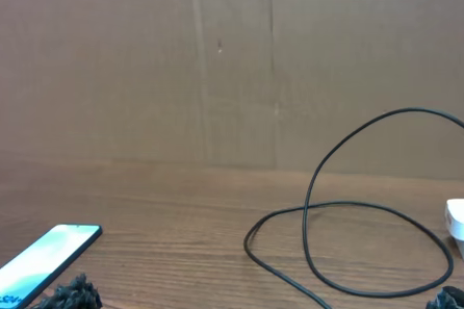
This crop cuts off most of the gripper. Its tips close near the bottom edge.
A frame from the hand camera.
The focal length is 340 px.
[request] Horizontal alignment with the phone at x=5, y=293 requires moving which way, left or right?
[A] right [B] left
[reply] B
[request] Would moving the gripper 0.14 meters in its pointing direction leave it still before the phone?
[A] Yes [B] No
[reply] A
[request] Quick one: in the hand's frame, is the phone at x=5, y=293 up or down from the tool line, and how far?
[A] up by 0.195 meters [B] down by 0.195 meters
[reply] B
